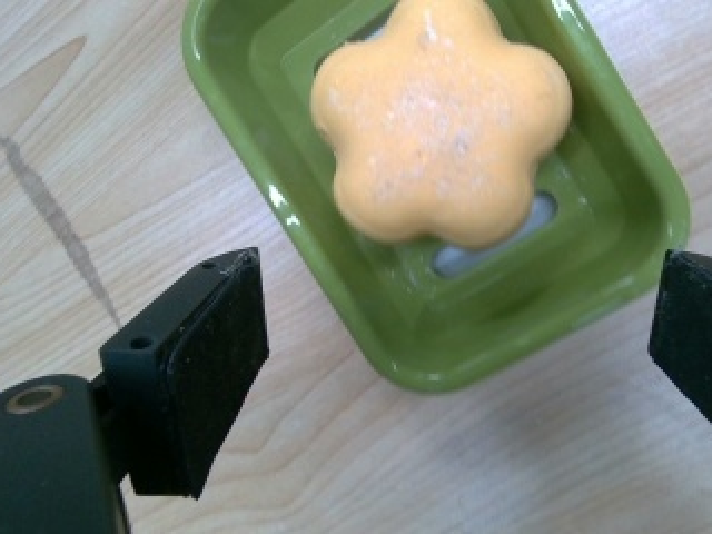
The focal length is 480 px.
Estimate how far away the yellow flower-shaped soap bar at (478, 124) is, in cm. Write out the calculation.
True size ≈ 6.0 cm
Edges: (317, 124), (566, 124)
Apparent size = 566 - 317 = 249 px
Distance = focal length × true size / apparent size = 480 × 6.0 / 249 = 11.6 cm
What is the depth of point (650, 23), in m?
0.14
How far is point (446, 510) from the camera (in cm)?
17.9
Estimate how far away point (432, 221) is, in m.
0.12
